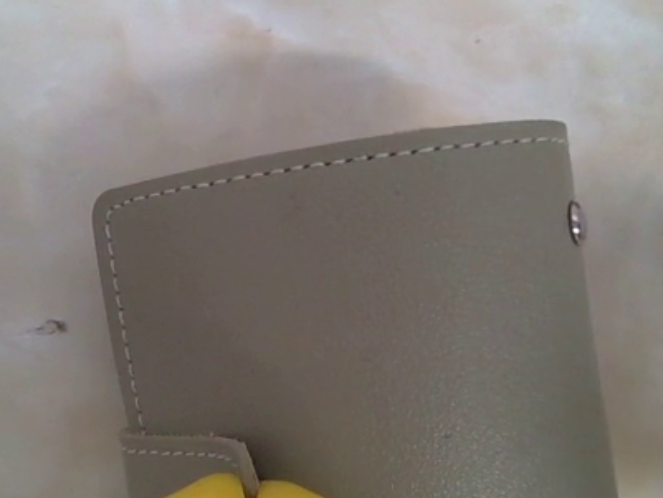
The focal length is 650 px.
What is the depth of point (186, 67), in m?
0.136
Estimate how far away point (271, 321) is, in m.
0.093
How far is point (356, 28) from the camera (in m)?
0.144
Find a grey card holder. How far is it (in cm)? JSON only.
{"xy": [351, 321], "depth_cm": 9.0}
